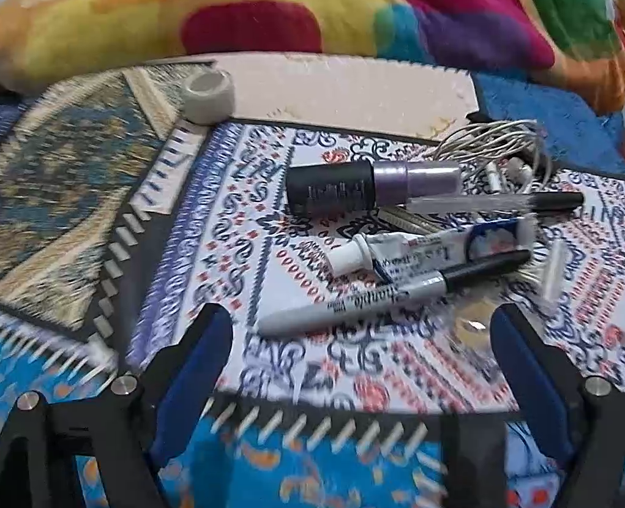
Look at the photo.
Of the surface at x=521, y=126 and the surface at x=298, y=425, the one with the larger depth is the surface at x=521, y=126.
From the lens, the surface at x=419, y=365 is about 157 millimeters away.
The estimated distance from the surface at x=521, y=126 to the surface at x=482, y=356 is 177 millimeters.
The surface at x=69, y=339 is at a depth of 159 millimeters.
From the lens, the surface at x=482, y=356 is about 157 millimeters away.
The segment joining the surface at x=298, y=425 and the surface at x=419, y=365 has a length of 58 millimeters.
